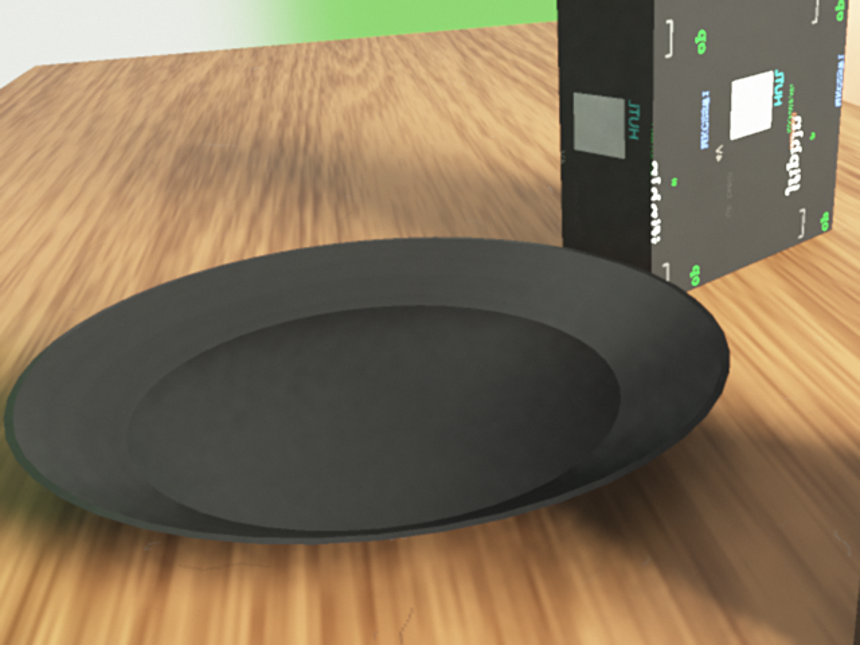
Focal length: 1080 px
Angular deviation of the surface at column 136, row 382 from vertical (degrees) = 60
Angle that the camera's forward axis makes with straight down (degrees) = 68
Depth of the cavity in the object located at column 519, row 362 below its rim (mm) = 17
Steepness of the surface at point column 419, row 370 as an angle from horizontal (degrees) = 0
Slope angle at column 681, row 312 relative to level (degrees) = 32
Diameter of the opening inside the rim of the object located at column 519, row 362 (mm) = 207
